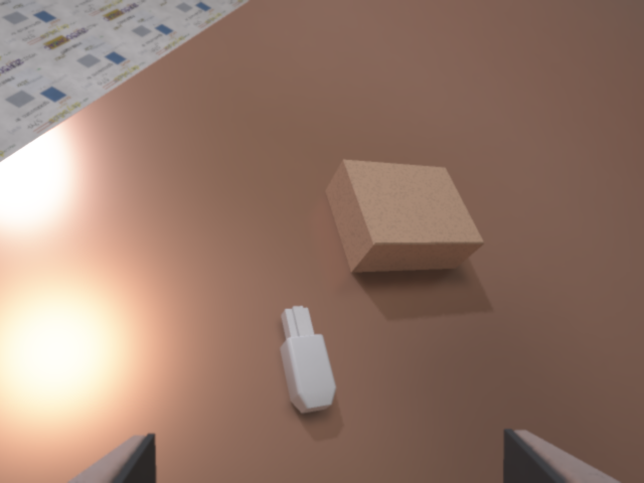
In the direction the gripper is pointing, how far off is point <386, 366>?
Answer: 10 centimetres.
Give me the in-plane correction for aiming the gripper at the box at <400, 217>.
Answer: Right: 5 centimetres, up: 6 centimetres.
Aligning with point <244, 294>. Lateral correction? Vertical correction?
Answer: Left: 4 centimetres, up: 3 centimetres.
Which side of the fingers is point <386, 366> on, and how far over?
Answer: Right: 4 centimetres.
